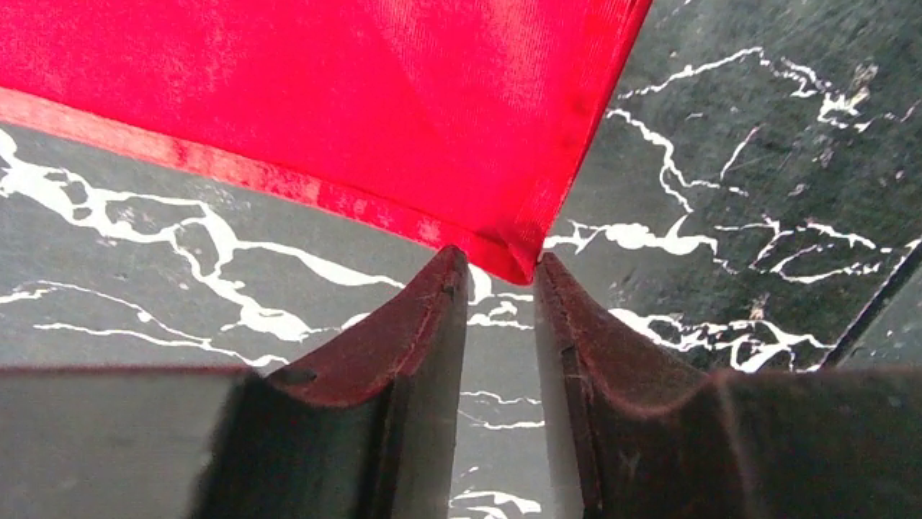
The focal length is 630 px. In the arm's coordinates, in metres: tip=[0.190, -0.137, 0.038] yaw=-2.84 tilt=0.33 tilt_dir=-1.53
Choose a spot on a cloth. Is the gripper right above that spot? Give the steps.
Cloth: at (317, 16)
Going straight down, the gripper lands at: (491, 212)
Gap right in the picture ≈ -0.038 m
Gap up in the picture ≈ 0.053 m
Picture right, in the arm's axes = (cos(yaw), sin(yaw)) = (cos(-2.84), sin(-2.84)) = (-0.955, -0.297)
Picture up, in the arm's axes = (-sin(yaw), cos(yaw)) = (0.297, -0.955)
Move = gap right × picture right + gap up × picture up = -0.038 × (-0.955, -0.297) + 0.053 × (0.297, -0.955) = (0.052, -0.039) m
New position = tip + move = (0.190, -0.137) + (0.052, -0.039) = (0.242, -0.176) m
Length of the move = √(0.052² + (-0.039)²) = 0.065 m
Lined up (within 0.02 m)? 0.065 ≥ 0.02, so no
